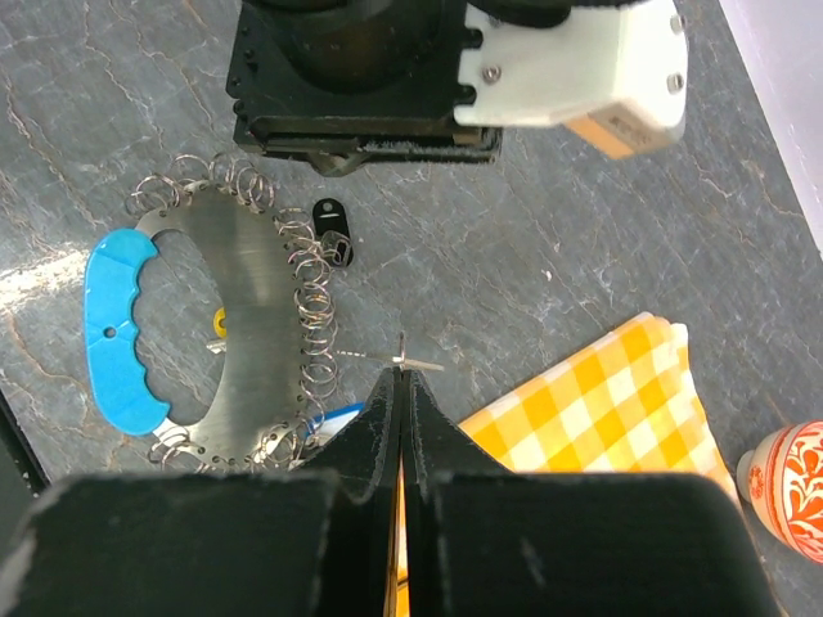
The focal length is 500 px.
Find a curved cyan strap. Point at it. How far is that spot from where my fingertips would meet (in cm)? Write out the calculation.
Where the fingertips would meet: at (402, 380), depth ~ 14.9 cm
Curved cyan strap: at (122, 323), depth ~ 28.0 cm
Forward = object depth - fingertip depth = 28.0 - 14.9 = 13.1 cm
Right of the fingertips ~ -15.9 cm
Down from the fingertips ~ -1.3 cm
Straight-line distance = sqrt(forward**2 + right**2 + down**2) = sqrt(13.1**2 + (-15.9)**2 + (-1.3)**2) = 20.6 cm
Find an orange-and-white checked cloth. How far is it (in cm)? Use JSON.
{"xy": [605, 387], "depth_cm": 39.6}
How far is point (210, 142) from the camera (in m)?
0.311
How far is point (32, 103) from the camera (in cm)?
27.7
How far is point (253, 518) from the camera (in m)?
0.032
